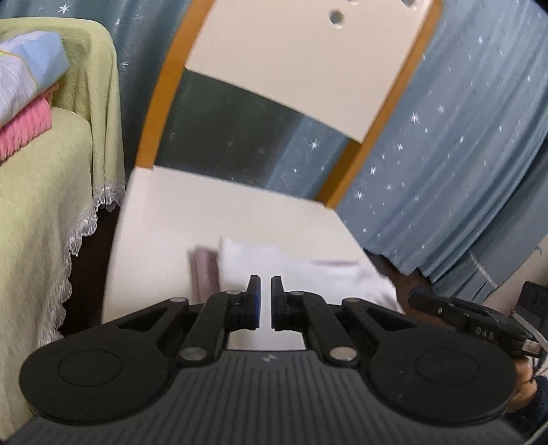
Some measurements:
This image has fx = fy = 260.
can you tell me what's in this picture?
a black gripper reaches over a pale surface with some folded cloth on it, next to a fringed cover and some cushions.
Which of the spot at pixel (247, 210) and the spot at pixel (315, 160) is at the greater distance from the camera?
The spot at pixel (315, 160) lies farther out.
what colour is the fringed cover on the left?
it's a pale green.
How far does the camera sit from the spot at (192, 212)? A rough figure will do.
It's 31 cm away.
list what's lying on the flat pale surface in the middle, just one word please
cloth
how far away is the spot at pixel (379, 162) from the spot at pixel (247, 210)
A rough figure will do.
It's about 63 cm.
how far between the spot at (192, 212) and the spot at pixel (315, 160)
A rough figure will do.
My estimate is 59 cm.
